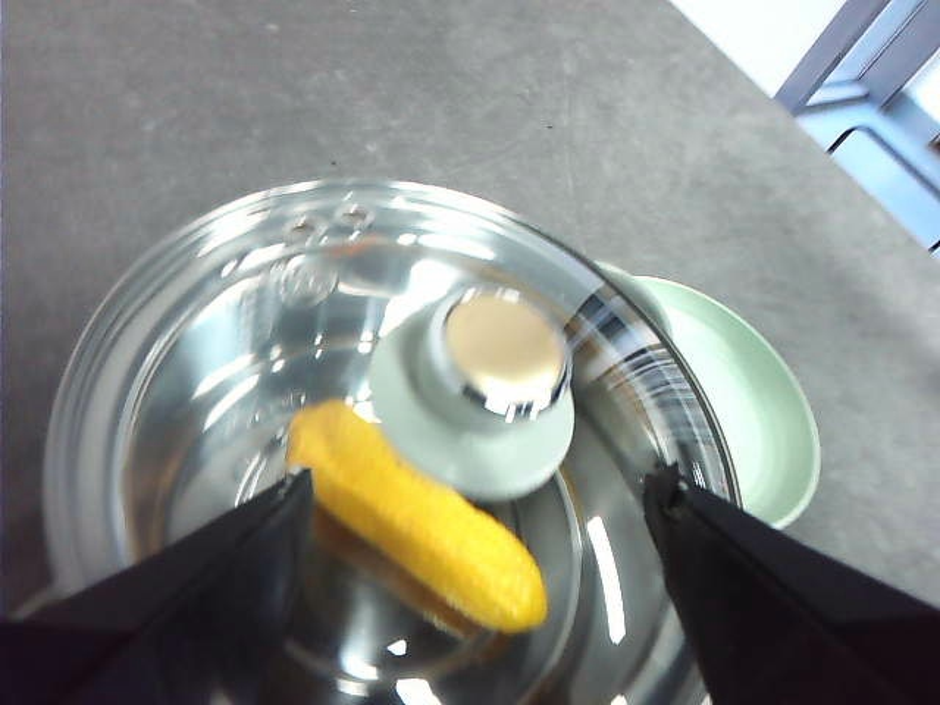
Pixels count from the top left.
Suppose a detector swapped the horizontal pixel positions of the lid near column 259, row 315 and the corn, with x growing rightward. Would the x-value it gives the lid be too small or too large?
too large

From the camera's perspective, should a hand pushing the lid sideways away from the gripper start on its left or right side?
right

